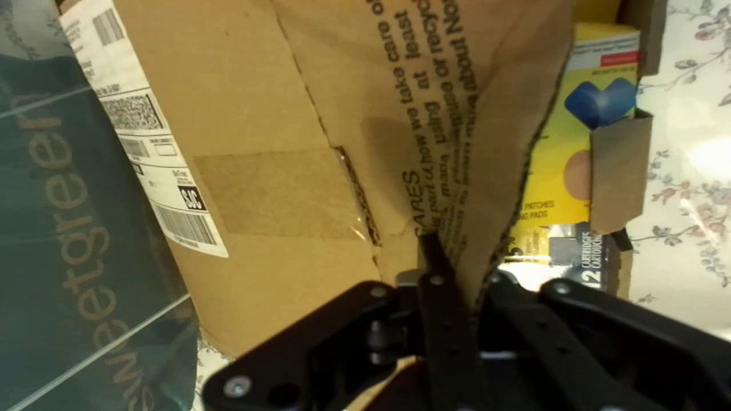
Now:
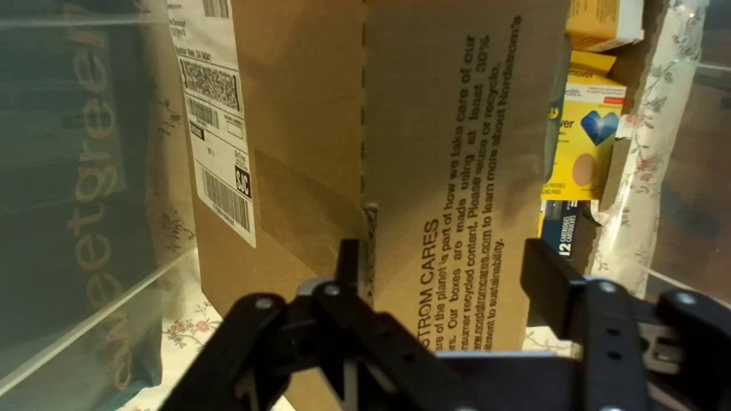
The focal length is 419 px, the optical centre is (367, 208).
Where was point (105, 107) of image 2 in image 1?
[72, 178]
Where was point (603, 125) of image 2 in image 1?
[607, 101]
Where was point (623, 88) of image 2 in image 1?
[635, 35]
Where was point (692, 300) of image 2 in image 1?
on the gripper
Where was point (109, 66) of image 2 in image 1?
[73, 139]
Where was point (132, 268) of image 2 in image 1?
[146, 308]
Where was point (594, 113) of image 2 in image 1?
[586, 85]
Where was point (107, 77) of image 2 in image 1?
[72, 149]
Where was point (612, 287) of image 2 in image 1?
on the gripper
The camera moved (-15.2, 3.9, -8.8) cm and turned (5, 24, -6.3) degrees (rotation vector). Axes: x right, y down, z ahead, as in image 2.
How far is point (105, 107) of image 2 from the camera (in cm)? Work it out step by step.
Same point in image 1: (72, 178)
Lens distortion: small
Corrected for the turn = (72, 178) rotated by (-5, -24, 6.3) degrees = (-321, 144)
Shift in x = -321 - 105 = -426 px
Pixels from centre = -321 - 367 = -688 px
Depth = (focal length * move right - pixels from centre * move ahead) / shift = (419 * (-15.2) - (-688) * (-8.8)) / (-426) = (-6368.8 - 6054.4) / (-426) = -12423.2 / (-426) = 29.2 cm
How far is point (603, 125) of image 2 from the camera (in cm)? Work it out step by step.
Same point in image 1: (607, 101)
Lens distortion: small
Corrected for the turn = (607, 101) rotated by (-5, -24, 6.3) degrees = (415, 165)
Shift in x = 415 - 603 = -188 px
Pixels from centre = 415 - 367 = 48 px
Depth = (focal length * move right - pixels from centre * move ahead) / shift = (419 * (-15.2) - 48 * (-8.8)) / (-188) = (-6368.8 - (-422.4)) / (-188) = -5946.4 / (-188) = 31.6 cm
